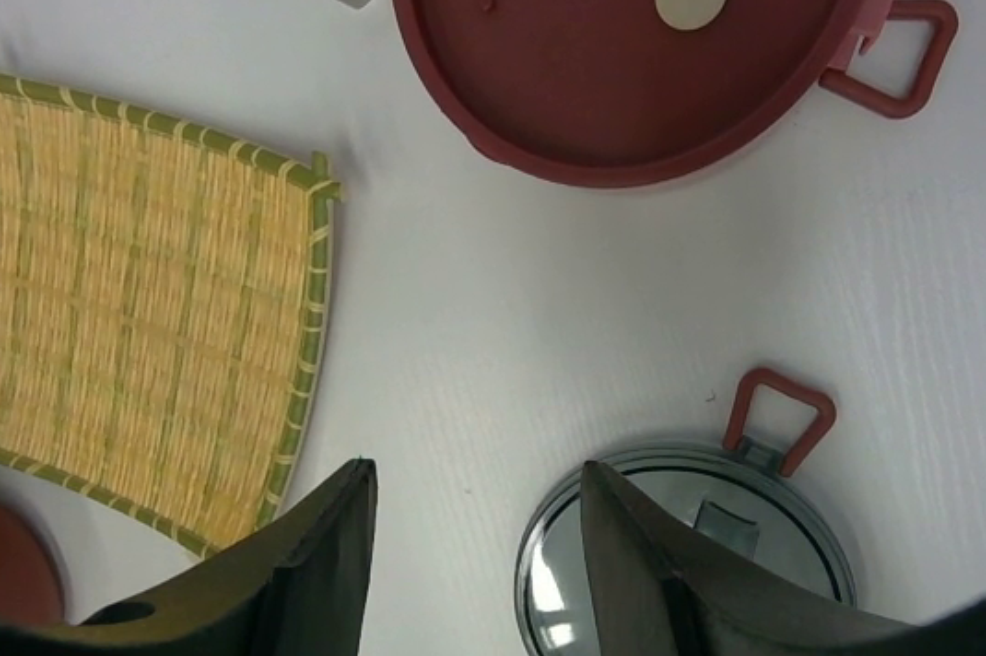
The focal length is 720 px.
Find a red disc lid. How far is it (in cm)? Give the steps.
Position in the image: (537, 35)
Edge pixels: (413, 59), (828, 59)
Span in pixels = 828 − 413 = 415 px
Actual span ≈ 12.6 cm
Depth = focal length × actual span ÷ span in pixels = 720 × 12.6 ÷ 415 = 21.9 cm
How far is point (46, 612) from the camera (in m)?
0.411
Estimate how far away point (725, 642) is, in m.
0.063
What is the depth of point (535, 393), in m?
0.321
